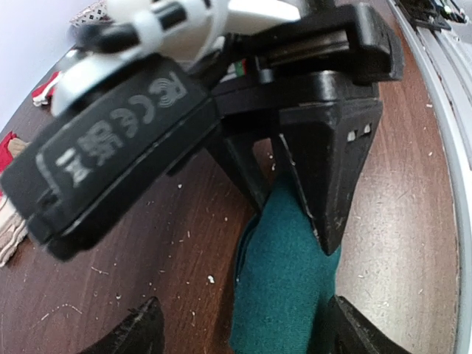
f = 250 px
Should the hand be moved left or right to match up with the dark teal sock seen at [284, 285]?
Right

I'd like the distance from the camera to the dark teal sock seen at [284, 285].
About 9.1 centimeters

